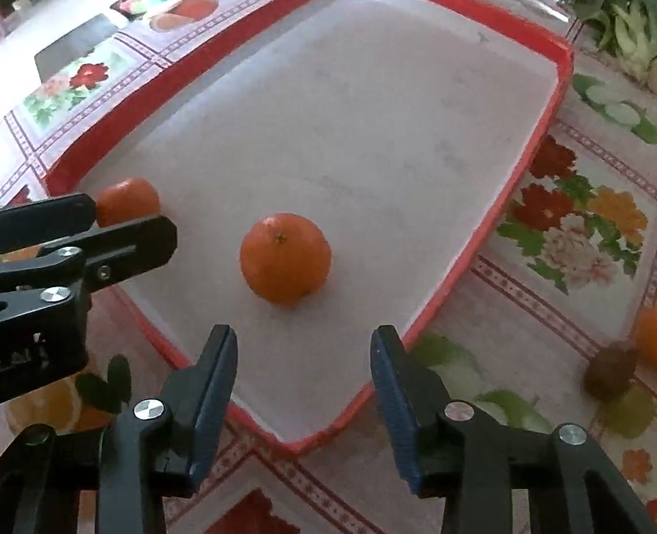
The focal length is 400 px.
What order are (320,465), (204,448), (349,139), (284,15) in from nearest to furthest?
(204,448), (320,465), (349,139), (284,15)

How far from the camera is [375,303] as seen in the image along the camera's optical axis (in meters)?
0.168

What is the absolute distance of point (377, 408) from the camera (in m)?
0.151

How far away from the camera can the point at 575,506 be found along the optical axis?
5.1cm

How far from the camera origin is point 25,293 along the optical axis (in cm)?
6.8

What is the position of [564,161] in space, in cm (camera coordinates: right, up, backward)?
(14.1, 5.8, -19.8)

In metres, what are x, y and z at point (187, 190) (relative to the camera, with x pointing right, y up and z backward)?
(-0.075, 0.041, -0.198)

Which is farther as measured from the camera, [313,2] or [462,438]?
[313,2]

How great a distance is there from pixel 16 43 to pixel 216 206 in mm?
3132

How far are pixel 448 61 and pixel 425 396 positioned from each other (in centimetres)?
23.0

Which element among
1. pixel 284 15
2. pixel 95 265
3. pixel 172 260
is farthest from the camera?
pixel 284 15

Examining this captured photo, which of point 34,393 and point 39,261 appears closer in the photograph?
point 39,261

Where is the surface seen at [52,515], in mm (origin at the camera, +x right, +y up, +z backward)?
(-48, -47, -48)

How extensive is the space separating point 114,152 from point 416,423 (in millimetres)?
220

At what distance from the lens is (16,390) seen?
0.202ft

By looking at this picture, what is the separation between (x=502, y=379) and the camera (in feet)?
0.503

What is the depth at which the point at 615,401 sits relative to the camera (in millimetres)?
133

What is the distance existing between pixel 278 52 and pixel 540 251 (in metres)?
0.211

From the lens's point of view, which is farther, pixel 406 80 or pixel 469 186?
pixel 406 80

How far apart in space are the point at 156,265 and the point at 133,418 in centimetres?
7.0

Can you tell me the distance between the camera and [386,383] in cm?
9.9

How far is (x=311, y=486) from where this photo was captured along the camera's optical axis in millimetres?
139

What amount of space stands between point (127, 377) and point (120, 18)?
2327 mm
